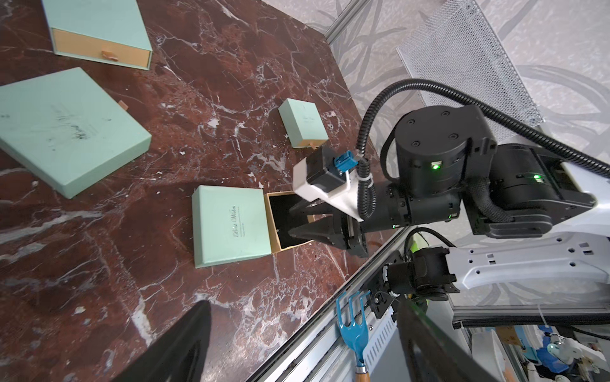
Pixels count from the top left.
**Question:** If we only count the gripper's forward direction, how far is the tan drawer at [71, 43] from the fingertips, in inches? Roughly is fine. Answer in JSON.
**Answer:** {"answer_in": 9}

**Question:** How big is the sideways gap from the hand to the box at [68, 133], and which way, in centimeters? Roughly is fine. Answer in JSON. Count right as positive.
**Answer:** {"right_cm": -22}

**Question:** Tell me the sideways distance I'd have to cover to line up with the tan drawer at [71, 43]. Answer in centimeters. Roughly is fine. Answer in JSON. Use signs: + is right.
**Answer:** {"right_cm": -26}

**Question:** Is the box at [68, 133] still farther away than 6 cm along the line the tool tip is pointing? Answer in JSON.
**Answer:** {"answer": true}

